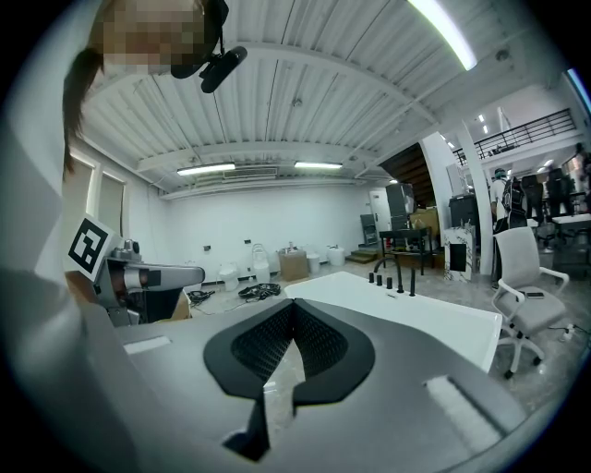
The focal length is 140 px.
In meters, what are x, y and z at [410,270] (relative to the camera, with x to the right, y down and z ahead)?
(2.354, 0.794, 2.353)

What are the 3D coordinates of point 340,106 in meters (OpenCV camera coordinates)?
(0.660, -1.879, 1.624)

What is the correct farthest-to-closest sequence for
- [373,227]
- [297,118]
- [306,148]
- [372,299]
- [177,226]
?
1. [373,227]
2. [177,226]
3. [306,148]
4. [297,118]
5. [372,299]

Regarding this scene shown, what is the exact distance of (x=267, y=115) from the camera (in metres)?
1.68

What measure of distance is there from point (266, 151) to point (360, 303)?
2679 millimetres

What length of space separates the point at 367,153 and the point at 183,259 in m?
5.43

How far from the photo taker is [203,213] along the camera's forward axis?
334.5cm

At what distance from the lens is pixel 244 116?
1.62 metres

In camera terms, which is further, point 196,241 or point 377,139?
point 196,241

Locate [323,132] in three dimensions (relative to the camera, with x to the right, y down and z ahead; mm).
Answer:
(509, -1849, 2254)

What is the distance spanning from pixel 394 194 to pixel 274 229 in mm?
3288

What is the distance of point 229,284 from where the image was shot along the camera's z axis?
9.406ft

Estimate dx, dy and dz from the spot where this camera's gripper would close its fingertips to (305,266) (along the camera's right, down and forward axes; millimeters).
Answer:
(216, 764, 3108)

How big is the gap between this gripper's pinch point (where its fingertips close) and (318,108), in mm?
2459

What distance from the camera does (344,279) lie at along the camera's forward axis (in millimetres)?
1363

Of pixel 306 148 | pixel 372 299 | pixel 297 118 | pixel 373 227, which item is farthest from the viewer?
pixel 373 227

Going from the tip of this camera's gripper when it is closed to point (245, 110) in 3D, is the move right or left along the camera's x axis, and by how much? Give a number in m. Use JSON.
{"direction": "left", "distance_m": 0.702}

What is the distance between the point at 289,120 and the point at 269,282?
330.8 cm

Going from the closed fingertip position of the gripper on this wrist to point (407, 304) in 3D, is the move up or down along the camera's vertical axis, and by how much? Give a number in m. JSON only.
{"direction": "down", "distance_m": 0.423}

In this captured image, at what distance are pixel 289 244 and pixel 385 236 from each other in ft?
7.75

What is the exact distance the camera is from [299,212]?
4.04 metres

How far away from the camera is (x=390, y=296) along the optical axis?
2.838ft

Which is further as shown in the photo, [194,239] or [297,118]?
[194,239]

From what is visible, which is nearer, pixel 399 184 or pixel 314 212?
pixel 399 184

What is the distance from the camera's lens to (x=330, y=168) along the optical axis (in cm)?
383.7

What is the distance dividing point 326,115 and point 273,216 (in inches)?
106.46

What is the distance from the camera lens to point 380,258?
3406mm
